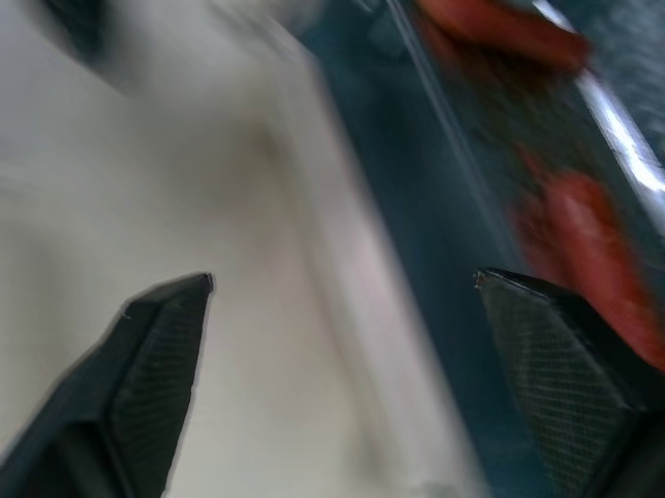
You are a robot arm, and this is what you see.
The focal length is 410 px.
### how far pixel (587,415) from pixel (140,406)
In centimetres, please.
Approx. 6.9 centimetres

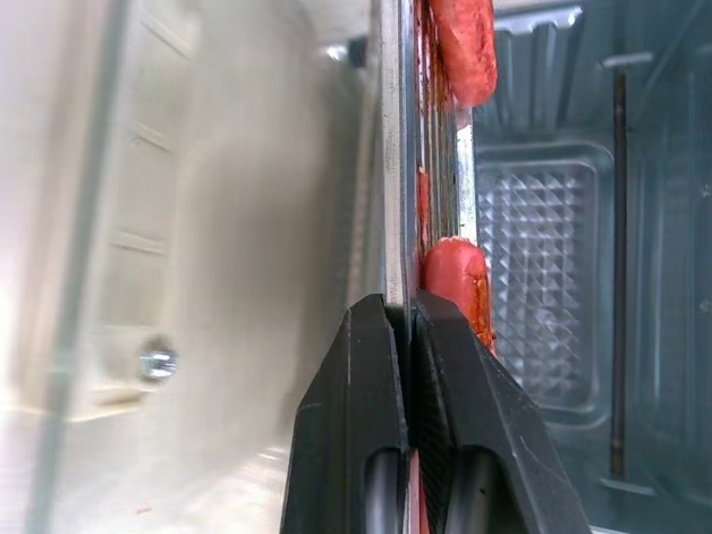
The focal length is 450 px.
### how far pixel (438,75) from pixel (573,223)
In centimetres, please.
Approx. 21.5 centimetres

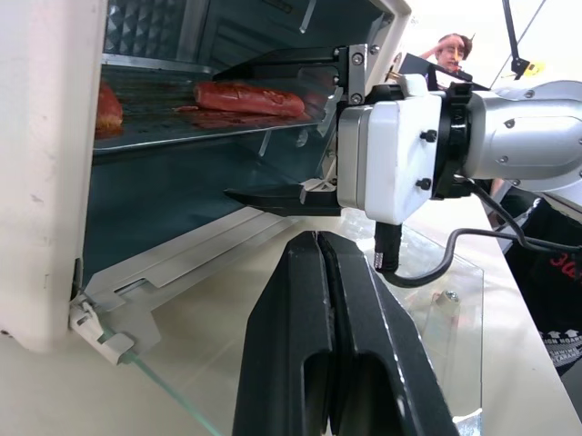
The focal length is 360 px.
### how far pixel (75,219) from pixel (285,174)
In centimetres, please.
Approx. 28.5 centimetres

